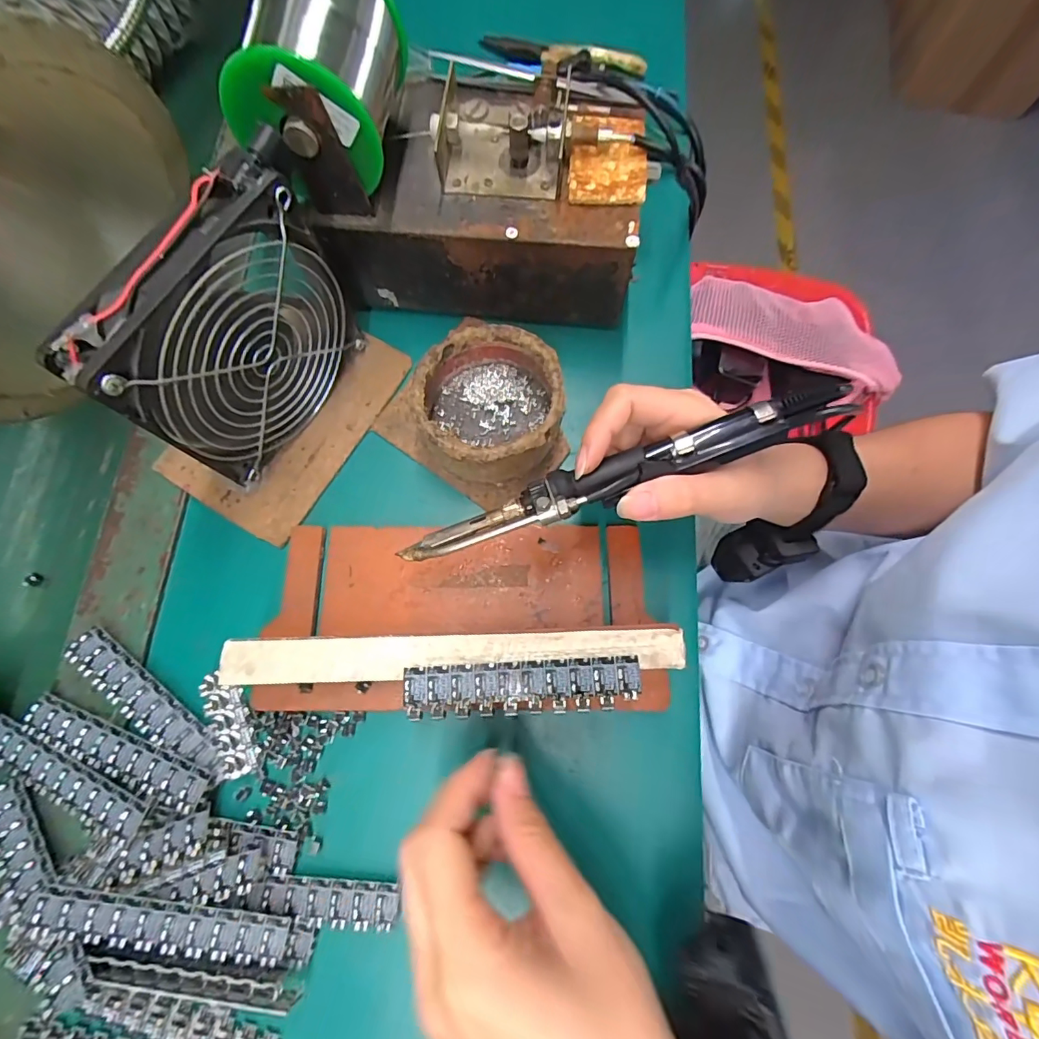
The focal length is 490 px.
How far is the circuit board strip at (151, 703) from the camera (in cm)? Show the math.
Edge pixels: (75, 639), (218, 776)
Real size parallel to the image plane ≈ 10.4 cm
Apparent size = sqrt((218 - 75)^2 + (776 - 639)^2) = 198 px
Distance from the camera = focal length * real size / apparent size = 490 * 10.4 / 198 = 25.7 cm
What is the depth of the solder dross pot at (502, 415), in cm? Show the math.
Edge pixels: (481, 321), (482, 483)
Real size parallel to the image plane ≈ 9.4 cm
Apparent size = sqrt((482 - 481)^2 + (483 - 321)^2) = 162 px
Distance from the camera = focal length * real size / apparent size = 490 * 9.4 / 162 = 28.4 cm
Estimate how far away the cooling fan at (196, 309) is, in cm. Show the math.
Edge pixels: (277, 136), (52, 374)
Real size parallel to the image plane ≈ 16.7 cm
Apparent size = sqrt((277 - 52)^2 + (374 - 136)^2) = 328 px
Distance from the camera = focal length * real size / apparent size = 490 * 16.7 / 328 = 24.9 cm
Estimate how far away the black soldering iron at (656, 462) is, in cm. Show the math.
Edge pixels: (397, 554), (847, 402)
Real size parallel to the image plane ≈ 21.7 cm
Apparent size = sqrt((847 - 397)^2 + (554 - 402)^2) = 475 px
Distance from the camera = focal length * real size / apparent size = 490 * 21.7 / 475 = 22.4 cm
